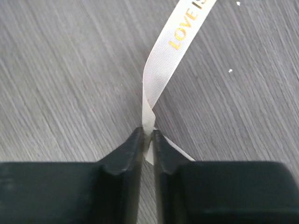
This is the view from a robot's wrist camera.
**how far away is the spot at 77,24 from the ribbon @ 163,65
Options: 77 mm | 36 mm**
77 mm

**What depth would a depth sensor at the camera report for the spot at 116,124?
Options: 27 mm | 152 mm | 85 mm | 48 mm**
152 mm

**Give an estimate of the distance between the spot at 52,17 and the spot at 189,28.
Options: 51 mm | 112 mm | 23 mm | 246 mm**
112 mm

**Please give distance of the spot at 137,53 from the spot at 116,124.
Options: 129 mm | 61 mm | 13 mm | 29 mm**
61 mm

